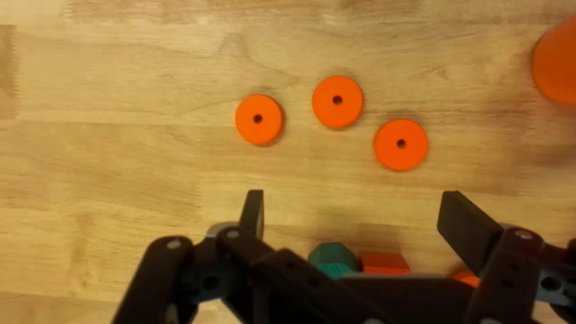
Please check if the orange disc @ (x=336, y=96)'s width goes beyond 70mm.
nope
what is distance of the orange disc @ (x=336, y=96) to the camera
[mm]
238
